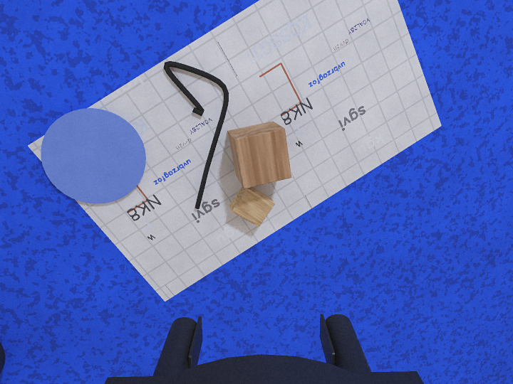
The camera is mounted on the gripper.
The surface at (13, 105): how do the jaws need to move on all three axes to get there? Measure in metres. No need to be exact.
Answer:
left 0.21 metres, then up 0.08 metres, then forward 0.21 metres
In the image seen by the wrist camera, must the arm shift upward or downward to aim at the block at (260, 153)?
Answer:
up
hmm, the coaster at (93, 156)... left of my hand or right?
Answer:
left
